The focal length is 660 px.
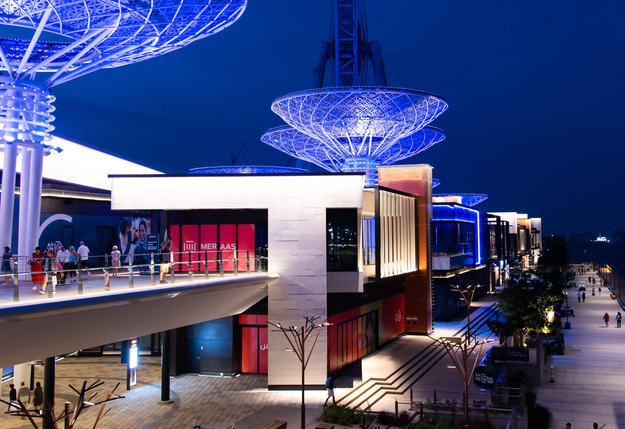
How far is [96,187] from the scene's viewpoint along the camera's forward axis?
38319 millimetres

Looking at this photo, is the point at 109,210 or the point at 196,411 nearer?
the point at 196,411

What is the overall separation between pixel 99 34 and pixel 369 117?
96.1ft

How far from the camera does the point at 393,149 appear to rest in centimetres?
6717

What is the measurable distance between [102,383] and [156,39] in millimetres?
16141

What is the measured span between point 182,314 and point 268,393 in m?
7.85

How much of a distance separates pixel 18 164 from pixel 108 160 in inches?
348

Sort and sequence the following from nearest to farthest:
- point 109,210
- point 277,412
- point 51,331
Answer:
point 51,331
point 277,412
point 109,210

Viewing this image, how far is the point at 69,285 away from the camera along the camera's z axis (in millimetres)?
19380

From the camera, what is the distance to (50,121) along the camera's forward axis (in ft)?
89.5

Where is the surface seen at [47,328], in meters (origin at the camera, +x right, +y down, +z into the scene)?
(-6.80, 2.89, 17.65)

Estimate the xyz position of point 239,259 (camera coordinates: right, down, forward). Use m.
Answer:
(-3.16, 1.93, 29.39)

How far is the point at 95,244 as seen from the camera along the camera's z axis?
47.7 meters

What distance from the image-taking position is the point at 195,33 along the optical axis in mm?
29366

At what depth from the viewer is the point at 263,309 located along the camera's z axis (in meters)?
32.0

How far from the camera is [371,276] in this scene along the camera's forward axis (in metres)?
34.5

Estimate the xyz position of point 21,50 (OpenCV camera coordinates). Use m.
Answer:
(-12.55, -7.12, 28.86)

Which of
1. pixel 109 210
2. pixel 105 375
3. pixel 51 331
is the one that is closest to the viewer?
pixel 51 331

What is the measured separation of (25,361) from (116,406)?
11.8 meters

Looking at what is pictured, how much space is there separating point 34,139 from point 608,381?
3145 centimetres

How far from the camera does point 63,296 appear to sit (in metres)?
18.4

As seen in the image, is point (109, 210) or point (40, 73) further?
point (109, 210)
